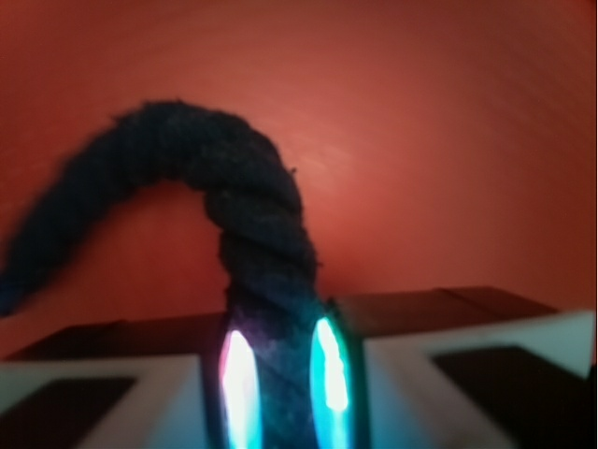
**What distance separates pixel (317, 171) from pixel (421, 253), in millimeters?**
47 mm

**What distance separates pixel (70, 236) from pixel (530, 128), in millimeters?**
168 mm

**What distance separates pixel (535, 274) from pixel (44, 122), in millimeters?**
183 mm

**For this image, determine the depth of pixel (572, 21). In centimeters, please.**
11.0 cm

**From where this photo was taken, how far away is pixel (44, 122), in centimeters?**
9.2 cm

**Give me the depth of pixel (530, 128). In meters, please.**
0.110 m

